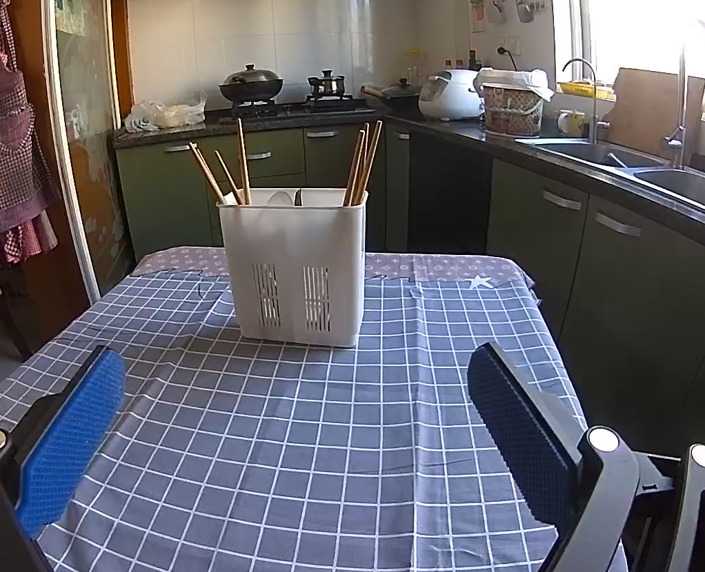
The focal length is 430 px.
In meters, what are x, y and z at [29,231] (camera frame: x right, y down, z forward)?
(-1.105, -0.161, 1.148)

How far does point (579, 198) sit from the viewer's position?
853 millimetres

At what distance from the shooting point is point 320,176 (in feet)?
6.430

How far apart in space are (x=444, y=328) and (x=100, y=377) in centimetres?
42.5

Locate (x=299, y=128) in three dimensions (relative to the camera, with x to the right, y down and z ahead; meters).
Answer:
(-0.233, -0.713, 1.826)

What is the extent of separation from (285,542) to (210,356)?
0.238 metres

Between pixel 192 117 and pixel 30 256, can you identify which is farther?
pixel 192 117

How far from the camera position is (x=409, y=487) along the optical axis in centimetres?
29.3

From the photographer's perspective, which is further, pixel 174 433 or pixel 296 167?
pixel 296 167

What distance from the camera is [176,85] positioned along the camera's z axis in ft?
6.577

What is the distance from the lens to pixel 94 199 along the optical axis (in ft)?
4.644

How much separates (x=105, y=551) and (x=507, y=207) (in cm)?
118.6

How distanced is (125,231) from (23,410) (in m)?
1.725

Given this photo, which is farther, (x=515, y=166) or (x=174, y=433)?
(x=515, y=166)

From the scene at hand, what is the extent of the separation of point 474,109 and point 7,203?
177.1 cm

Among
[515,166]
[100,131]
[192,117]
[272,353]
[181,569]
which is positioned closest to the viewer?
[181,569]

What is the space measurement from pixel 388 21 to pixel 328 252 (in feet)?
7.736

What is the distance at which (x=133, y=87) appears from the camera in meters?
1.933

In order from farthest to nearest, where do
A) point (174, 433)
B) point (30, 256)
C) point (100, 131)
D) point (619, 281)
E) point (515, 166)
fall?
point (100, 131) > point (30, 256) > point (515, 166) > point (619, 281) > point (174, 433)

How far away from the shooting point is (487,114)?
1290mm

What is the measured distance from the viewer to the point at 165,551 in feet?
0.754

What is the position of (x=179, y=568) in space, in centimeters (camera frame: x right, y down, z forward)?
(-10.4, 19.3, 22.0)

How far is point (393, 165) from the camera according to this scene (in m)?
1.922
